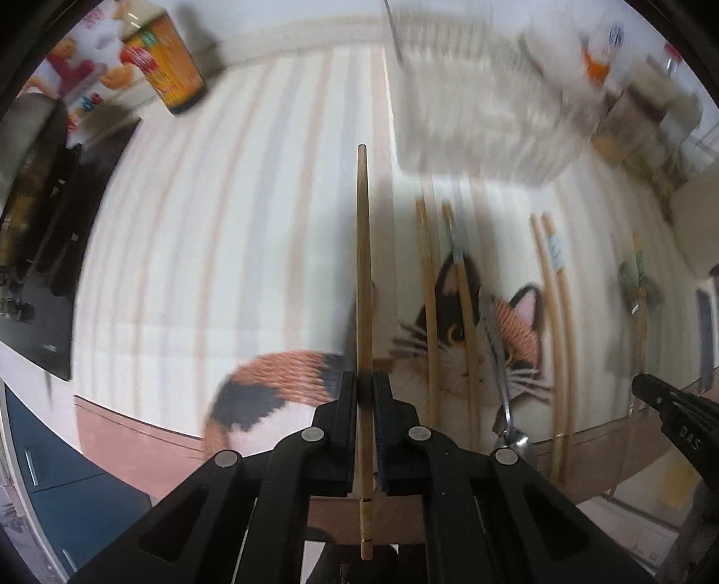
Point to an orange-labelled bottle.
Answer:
(168, 64)

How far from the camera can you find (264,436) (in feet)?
0.579

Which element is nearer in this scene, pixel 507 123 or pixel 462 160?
pixel 507 123

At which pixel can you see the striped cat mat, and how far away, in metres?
[222,224], 0.220 metres

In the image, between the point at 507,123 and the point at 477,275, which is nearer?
the point at 507,123

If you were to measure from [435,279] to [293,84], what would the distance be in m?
0.286

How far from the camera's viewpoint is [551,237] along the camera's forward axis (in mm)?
203

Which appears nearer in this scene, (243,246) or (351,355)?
(351,355)

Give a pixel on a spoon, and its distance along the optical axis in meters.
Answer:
[502, 361], 0.181 meters

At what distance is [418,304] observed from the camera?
19.5 centimetres

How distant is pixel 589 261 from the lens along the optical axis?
0.196 m

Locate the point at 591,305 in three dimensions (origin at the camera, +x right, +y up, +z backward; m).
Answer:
(0.206, -0.008, -0.186)

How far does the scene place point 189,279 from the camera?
21.0 cm

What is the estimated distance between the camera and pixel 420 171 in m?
0.218

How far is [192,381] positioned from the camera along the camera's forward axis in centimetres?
18.9

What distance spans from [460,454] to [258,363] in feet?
0.528

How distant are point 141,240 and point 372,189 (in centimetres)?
24.0

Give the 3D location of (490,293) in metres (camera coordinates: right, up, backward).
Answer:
(0.098, 0.000, -0.194)

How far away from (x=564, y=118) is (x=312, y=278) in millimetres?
217

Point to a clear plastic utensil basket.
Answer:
(483,110)

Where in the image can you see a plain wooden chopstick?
(362, 251)

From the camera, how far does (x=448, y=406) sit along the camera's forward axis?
0.578ft
